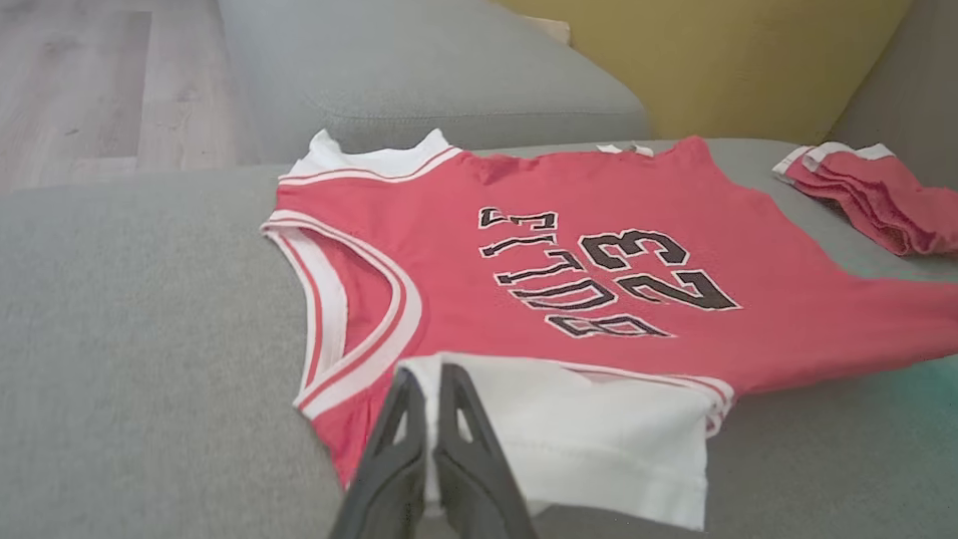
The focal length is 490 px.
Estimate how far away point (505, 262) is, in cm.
32.3
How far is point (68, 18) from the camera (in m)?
1.709
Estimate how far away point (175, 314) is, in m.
0.268
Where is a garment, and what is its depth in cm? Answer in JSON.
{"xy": [624, 291], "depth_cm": 31.5}
